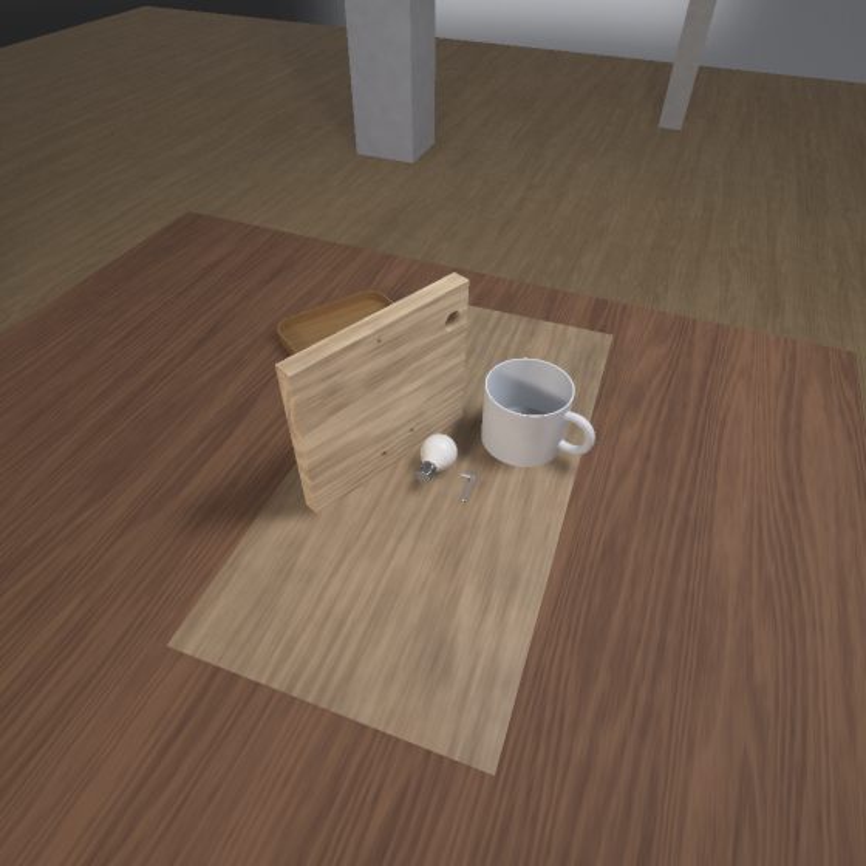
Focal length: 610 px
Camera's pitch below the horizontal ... 45 deg
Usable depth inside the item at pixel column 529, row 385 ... 7 centimetres
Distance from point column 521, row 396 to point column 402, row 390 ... 17 centimetres
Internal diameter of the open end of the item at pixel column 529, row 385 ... 9 centimetres
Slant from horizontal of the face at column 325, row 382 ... 90 deg
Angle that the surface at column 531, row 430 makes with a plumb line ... 0 deg
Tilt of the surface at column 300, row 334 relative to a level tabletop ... 0 deg
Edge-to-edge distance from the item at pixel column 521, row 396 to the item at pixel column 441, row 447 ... 4 centimetres
